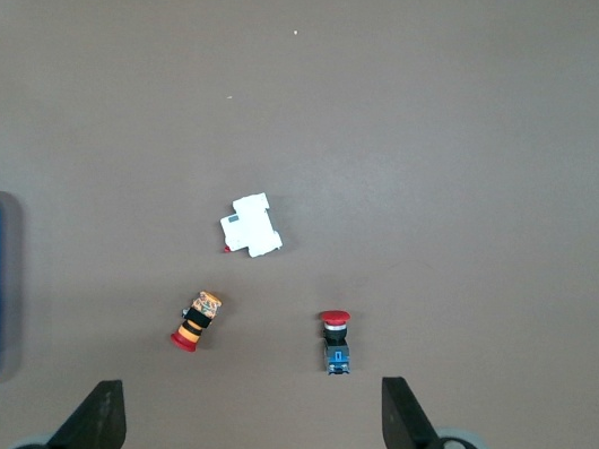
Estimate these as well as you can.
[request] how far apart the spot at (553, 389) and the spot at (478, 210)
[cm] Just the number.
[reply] 27.0
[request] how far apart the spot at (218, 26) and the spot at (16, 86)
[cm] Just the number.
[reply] 29.2
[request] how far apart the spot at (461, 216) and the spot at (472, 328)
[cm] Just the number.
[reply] 15.6
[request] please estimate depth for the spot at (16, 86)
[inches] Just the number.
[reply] 23.1
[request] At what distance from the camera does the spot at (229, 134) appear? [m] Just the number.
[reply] 0.599
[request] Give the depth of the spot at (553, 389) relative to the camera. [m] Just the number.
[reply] 0.616
